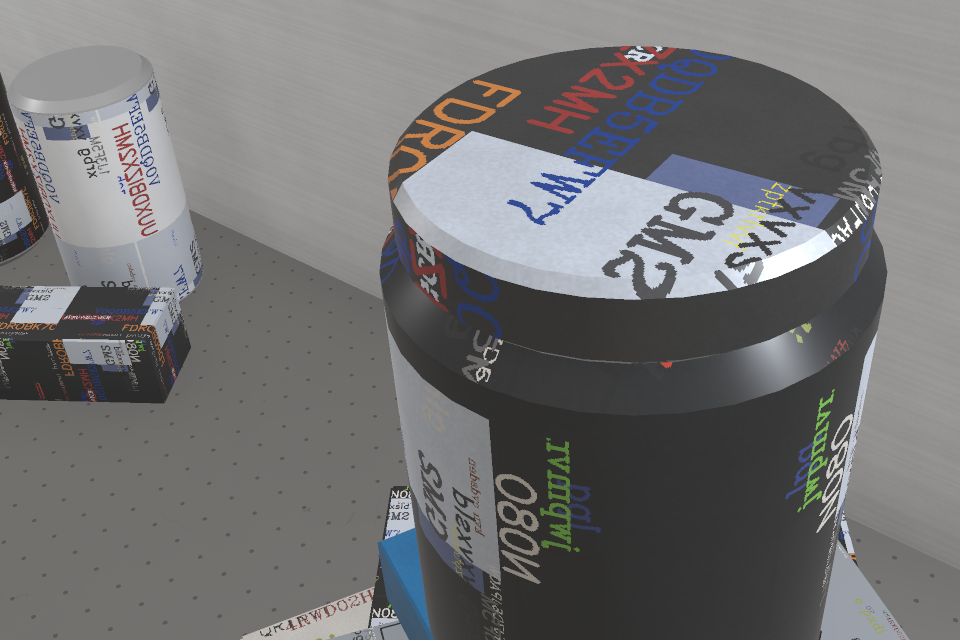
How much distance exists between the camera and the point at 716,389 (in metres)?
0.164

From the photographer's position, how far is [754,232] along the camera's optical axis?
16.3 centimetres

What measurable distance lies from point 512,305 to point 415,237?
2.0 cm

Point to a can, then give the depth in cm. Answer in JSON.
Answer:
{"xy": [107, 169], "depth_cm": 52.6}

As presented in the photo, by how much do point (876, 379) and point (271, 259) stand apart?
333mm

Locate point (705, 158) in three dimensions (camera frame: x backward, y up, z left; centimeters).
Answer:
(-18.0, 2.5, -3.5)

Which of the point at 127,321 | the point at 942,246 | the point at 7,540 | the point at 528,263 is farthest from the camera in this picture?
the point at 127,321

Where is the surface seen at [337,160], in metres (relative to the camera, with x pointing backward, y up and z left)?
(-0.545, 0.076, 0.068)

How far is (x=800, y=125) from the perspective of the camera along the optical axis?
186 millimetres

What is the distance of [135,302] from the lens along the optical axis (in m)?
0.528

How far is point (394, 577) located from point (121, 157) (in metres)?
0.294

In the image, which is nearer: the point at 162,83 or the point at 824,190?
the point at 824,190

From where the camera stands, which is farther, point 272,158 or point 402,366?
point 272,158

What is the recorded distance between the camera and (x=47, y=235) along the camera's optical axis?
2.130 feet

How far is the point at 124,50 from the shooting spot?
1.789 feet

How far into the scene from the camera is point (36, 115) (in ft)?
1.668

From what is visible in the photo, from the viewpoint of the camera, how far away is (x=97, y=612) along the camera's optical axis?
43.4 cm
